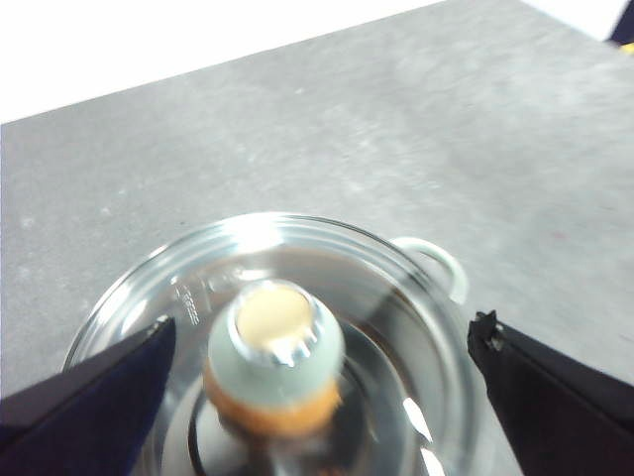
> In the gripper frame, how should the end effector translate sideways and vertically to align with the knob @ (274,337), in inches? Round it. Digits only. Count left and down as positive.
(1, 2)
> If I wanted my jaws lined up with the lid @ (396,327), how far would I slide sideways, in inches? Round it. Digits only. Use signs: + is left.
-2
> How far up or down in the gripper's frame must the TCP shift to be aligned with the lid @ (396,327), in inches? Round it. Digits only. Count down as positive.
4
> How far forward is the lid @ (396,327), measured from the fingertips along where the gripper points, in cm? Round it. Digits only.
17
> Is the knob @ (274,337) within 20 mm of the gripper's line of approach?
no
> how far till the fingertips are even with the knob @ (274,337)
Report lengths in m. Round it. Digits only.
0.07
